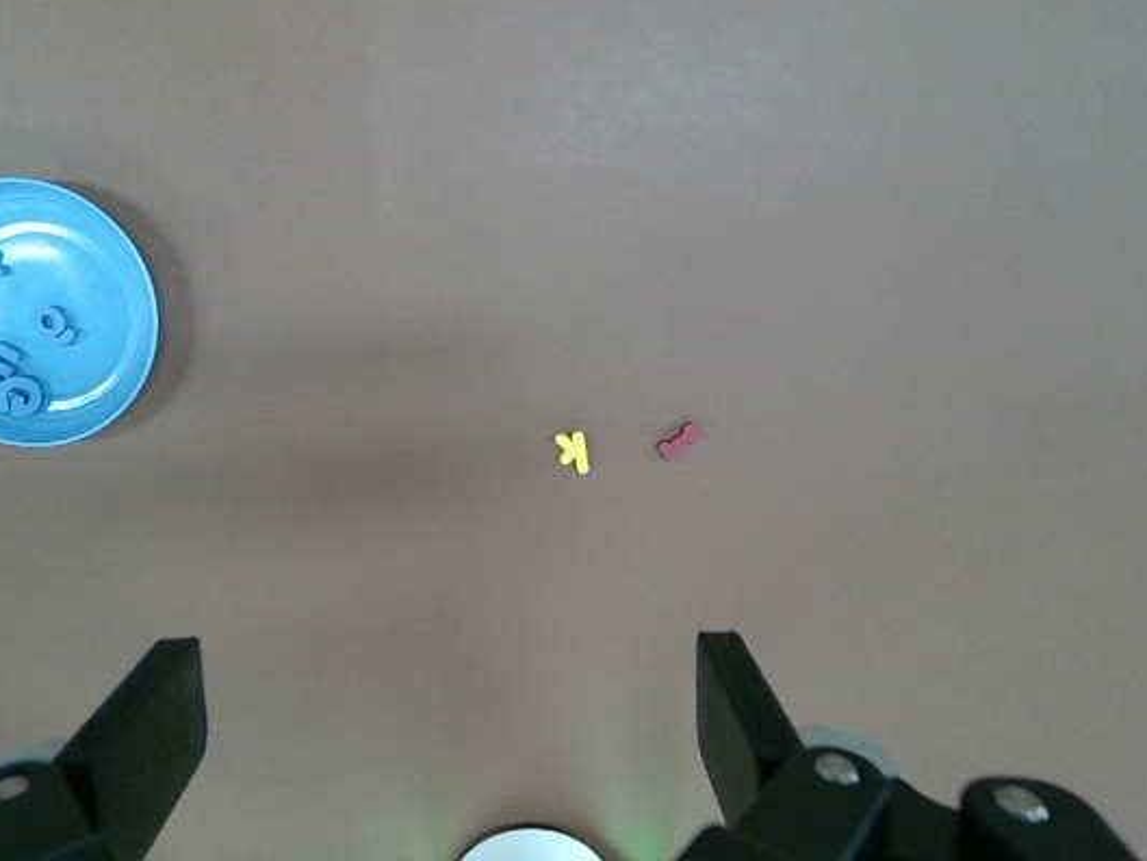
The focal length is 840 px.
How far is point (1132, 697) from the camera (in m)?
0.685
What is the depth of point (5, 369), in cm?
63.0
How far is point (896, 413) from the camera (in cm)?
64.4
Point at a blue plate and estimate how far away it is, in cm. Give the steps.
Position in the image: (20, 291)
Opposite edges: (22, 178), (22, 445)
Span in pixels = 445 - 178 = 267 px
Real span: about 19.8 cm
Distance = focal length * real span / span in pixels = 840 * 19.8 / 267 = 62.3 cm
